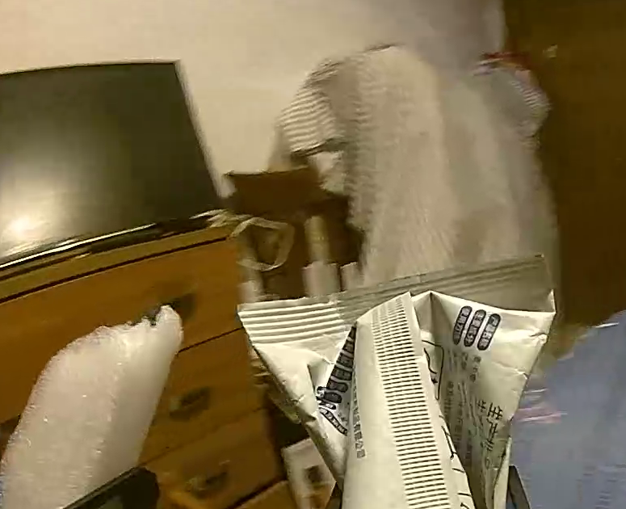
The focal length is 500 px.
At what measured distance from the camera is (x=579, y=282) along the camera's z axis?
2371mm

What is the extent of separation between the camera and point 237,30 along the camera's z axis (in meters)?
1.457

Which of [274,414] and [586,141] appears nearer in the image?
[274,414]

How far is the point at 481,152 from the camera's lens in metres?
1.701

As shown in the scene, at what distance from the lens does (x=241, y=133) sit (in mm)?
1481

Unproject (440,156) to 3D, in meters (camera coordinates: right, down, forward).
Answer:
(0.366, -0.300, 1.438)

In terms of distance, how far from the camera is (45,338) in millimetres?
707

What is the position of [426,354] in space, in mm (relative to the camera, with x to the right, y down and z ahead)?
(25, 22, 107)

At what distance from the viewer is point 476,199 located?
1547 millimetres

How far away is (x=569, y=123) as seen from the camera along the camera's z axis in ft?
7.642

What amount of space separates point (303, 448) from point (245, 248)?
54.7 centimetres

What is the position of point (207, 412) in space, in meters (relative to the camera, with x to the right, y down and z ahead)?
(-0.212, 0.291, 0.913)

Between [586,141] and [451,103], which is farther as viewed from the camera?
[586,141]

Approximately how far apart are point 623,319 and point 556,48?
1.936 m

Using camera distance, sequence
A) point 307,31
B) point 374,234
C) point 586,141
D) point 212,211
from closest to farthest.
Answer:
point 212,211, point 374,234, point 307,31, point 586,141

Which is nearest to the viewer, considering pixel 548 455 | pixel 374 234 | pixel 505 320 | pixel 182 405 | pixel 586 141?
pixel 505 320

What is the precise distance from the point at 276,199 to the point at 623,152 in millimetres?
1808

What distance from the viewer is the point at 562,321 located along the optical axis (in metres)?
2.388

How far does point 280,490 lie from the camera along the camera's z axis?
1.008 meters

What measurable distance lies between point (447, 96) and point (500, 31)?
1.362 metres

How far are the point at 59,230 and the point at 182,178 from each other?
0.339 metres

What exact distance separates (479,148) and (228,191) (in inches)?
35.49

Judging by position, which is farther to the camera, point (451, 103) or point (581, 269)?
point (581, 269)
